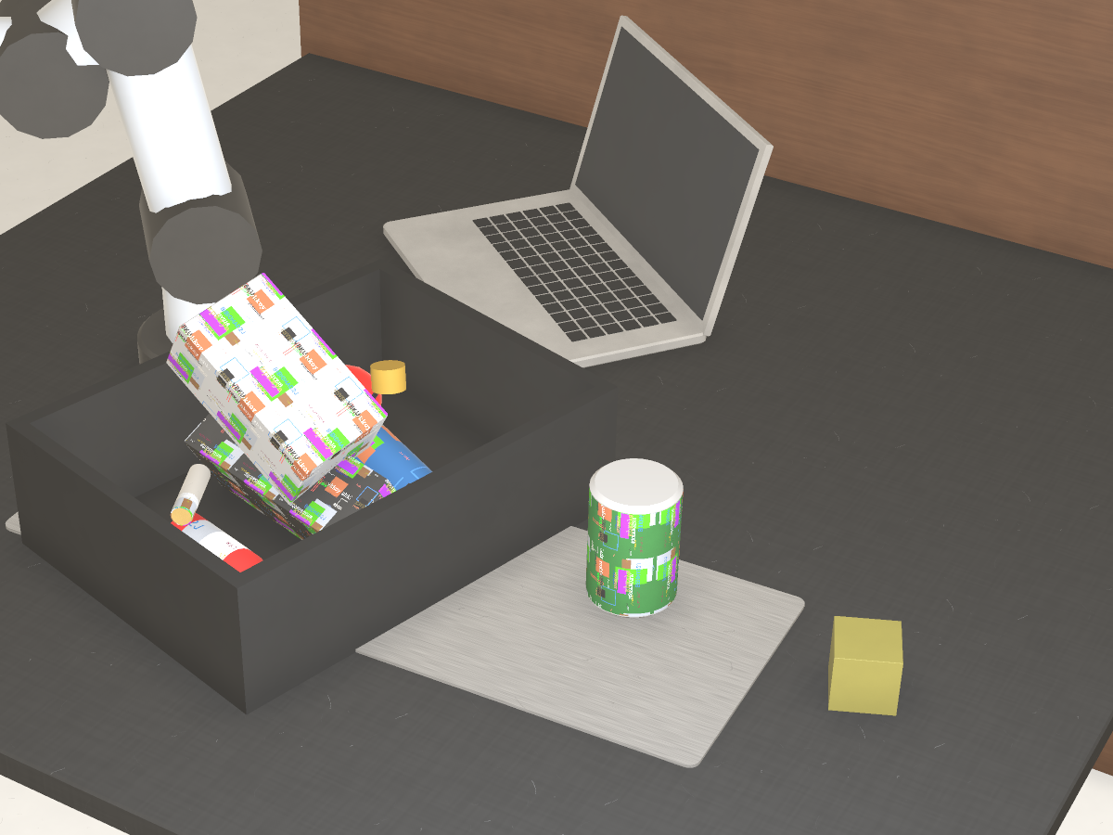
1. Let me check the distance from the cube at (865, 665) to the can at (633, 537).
0.21 m
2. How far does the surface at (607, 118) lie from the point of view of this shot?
2.30 m
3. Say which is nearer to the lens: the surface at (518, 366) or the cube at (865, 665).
The cube at (865, 665)
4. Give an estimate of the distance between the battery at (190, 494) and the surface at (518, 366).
0.31 m
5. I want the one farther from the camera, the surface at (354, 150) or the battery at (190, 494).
The surface at (354, 150)
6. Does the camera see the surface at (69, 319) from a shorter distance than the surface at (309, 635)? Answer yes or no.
No
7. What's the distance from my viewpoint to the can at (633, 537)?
1.71 m
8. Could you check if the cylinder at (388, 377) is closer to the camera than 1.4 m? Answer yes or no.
No
